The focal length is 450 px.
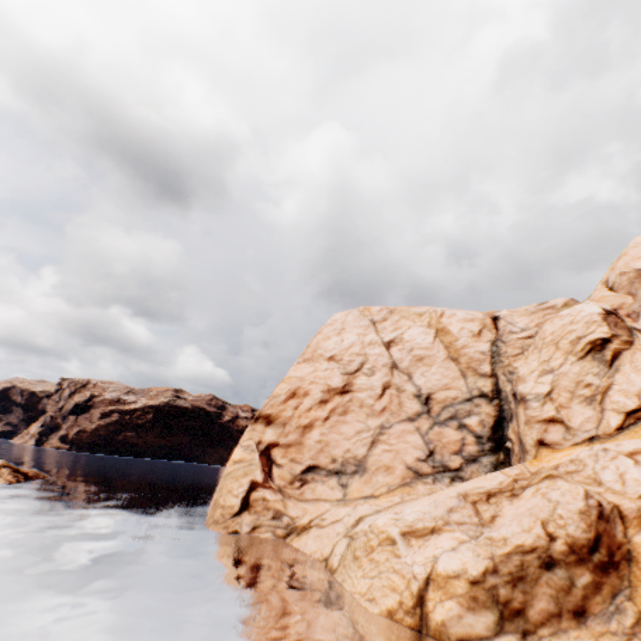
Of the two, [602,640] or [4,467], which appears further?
[4,467]

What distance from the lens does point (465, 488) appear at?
2959 cm

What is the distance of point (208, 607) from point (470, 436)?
32.5 meters

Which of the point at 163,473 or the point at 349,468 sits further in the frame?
the point at 163,473

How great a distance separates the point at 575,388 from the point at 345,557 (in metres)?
22.1

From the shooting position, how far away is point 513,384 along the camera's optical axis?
4231cm

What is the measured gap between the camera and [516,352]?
1870 inches

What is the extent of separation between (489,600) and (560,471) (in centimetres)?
1022

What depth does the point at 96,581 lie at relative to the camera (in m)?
23.3

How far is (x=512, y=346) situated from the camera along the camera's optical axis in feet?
158

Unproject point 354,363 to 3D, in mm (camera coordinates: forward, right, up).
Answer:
(56291, 4320, -5838)

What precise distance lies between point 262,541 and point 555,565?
22.7 metres

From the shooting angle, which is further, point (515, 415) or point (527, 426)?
point (515, 415)

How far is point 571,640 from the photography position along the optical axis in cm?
1953

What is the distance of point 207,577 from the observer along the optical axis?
2603 cm

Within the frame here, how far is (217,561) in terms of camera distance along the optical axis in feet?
95.9

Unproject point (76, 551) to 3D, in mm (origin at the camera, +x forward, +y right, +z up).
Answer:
(27955, -16142, -15460)

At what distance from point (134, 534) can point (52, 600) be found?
1369cm

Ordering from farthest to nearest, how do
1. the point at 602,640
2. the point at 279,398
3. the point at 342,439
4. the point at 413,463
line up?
the point at 279,398 → the point at 342,439 → the point at 413,463 → the point at 602,640

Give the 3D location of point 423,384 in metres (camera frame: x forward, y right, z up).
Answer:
(51.47, 11.89, -7.77)

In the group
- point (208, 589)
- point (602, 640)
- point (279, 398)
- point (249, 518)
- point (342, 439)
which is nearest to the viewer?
point (602, 640)

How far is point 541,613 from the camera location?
66.8ft

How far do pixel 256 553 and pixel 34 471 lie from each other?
37.5 metres
